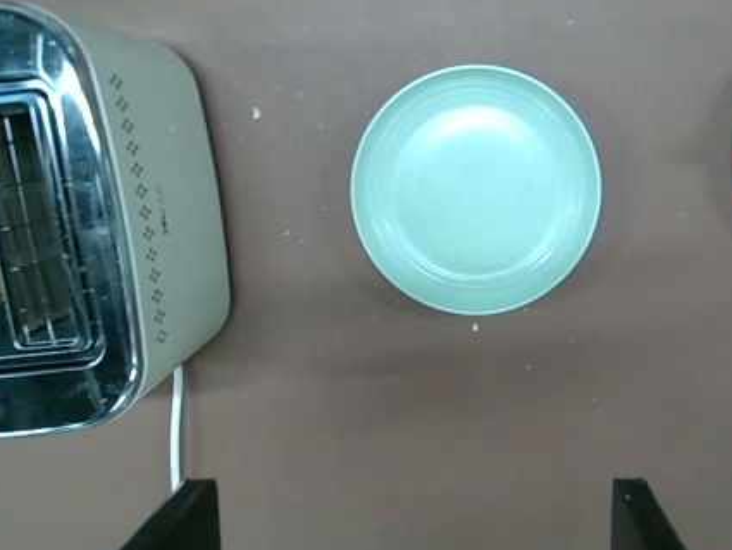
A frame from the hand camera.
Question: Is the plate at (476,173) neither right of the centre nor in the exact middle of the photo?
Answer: no

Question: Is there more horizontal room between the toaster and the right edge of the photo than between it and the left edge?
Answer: yes

